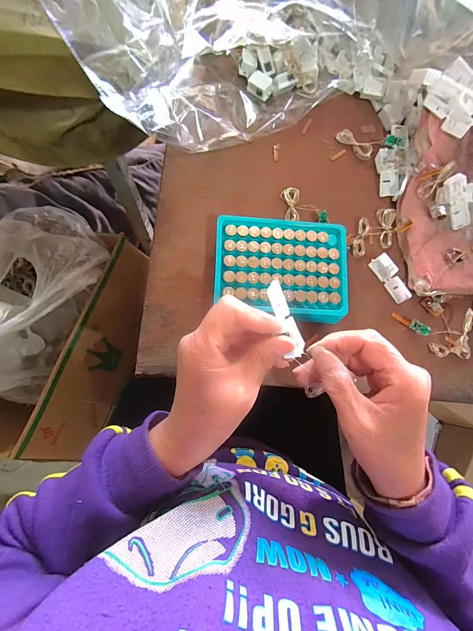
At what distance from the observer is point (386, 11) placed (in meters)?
0.35

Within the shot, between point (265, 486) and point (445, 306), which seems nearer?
point (265, 486)

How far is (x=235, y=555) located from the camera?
176 millimetres

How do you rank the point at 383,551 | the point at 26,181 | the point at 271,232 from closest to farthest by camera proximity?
the point at 383,551, the point at 271,232, the point at 26,181

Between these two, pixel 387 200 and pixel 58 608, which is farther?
pixel 387 200

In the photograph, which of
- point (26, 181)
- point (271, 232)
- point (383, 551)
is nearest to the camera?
point (383, 551)

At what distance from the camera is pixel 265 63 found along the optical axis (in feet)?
1.21

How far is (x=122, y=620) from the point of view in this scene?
144 mm

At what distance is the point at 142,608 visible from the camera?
148mm

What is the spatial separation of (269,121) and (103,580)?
0.44 meters

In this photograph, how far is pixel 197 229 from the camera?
13.06 inches

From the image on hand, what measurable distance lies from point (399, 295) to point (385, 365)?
0.568ft

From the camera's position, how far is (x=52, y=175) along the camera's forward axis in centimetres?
72.9

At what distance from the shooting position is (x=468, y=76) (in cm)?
33.7

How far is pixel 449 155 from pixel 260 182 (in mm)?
207

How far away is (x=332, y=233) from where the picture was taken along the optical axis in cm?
31.5

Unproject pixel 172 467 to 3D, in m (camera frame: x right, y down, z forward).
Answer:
(-0.046, 0.110, 0.205)

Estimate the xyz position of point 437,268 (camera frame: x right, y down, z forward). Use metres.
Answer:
(0.221, -0.049, 0.332)

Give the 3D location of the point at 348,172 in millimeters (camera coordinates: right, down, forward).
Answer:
(133, -166, 369)

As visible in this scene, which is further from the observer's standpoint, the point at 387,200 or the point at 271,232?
the point at 387,200

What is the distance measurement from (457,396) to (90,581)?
37.1 cm

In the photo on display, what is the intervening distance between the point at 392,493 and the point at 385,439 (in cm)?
4.8

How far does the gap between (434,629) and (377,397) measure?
6.25 inches
